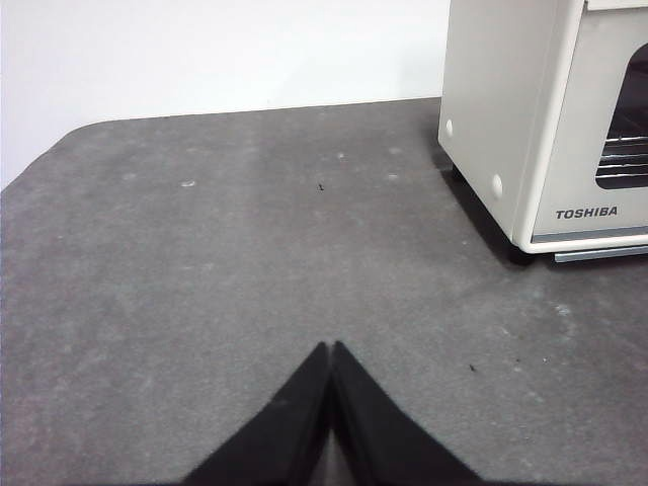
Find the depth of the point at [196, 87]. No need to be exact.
Looks like 68 cm.
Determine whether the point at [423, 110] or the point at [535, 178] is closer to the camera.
It looks like the point at [535, 178] is nearer.
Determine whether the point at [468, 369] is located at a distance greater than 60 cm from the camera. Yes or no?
no
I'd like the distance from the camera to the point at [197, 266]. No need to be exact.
That's 37 cm.
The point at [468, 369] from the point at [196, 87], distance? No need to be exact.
Roughly 58 cm.
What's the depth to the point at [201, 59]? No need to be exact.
That's 66 cm.
